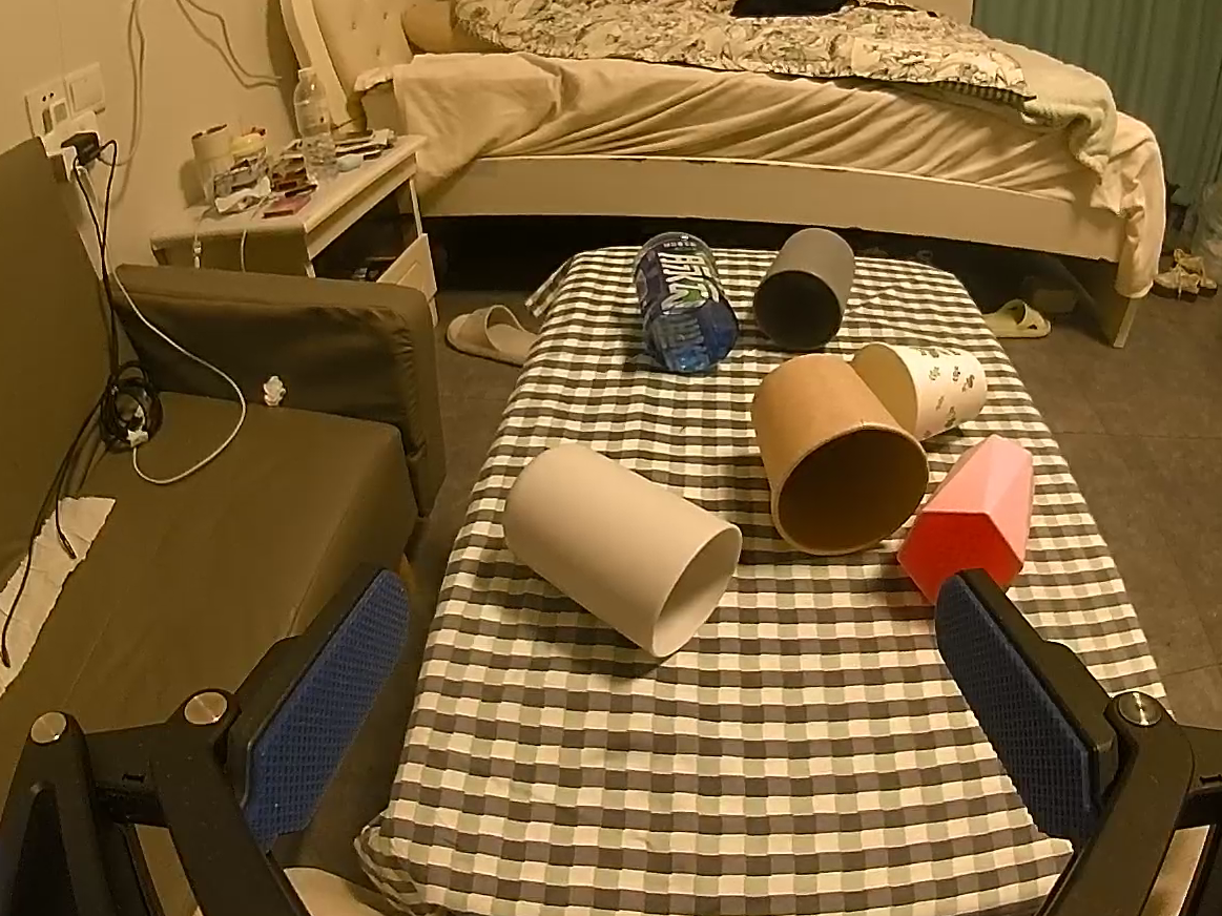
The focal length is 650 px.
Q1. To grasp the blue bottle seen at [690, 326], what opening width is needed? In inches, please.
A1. around 2.5 inches

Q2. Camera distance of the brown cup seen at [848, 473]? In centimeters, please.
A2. around 36.6 centimeters

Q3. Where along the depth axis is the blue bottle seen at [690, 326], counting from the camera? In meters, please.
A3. around 0.458 meters

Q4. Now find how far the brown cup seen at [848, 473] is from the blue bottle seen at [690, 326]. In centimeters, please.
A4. around 15.9 centimeters

